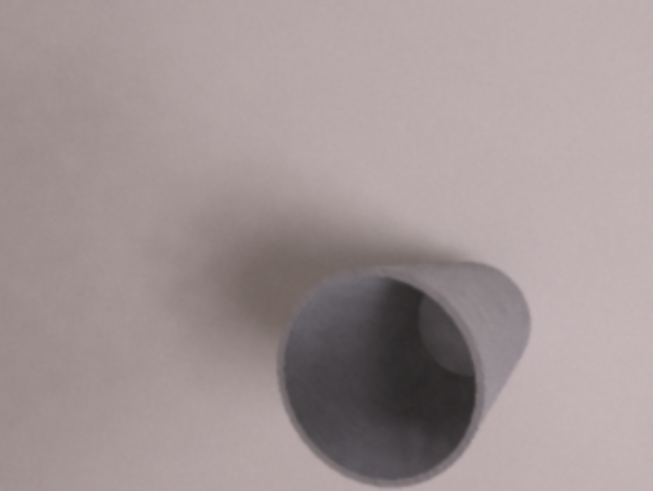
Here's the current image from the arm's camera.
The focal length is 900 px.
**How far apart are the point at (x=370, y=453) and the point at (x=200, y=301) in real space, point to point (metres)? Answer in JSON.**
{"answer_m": 0.175}

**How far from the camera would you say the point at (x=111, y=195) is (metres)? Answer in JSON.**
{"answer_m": 0.506}

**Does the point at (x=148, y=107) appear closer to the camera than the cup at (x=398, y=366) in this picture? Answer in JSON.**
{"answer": false}

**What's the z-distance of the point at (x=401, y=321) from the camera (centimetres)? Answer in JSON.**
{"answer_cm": 41.2}

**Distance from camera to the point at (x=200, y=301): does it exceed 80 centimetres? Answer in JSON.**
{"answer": false}

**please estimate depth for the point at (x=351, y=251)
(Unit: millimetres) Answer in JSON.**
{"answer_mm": 444}

